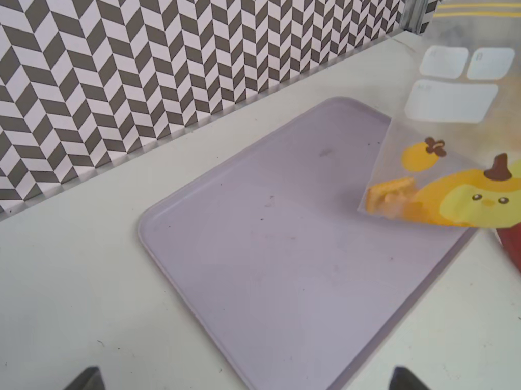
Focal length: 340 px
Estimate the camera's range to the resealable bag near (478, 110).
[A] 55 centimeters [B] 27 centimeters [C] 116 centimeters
B
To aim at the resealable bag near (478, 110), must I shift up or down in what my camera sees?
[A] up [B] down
A
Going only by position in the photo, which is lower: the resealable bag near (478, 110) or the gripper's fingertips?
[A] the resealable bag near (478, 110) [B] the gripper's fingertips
B
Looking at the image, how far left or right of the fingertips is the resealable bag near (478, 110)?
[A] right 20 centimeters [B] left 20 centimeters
A
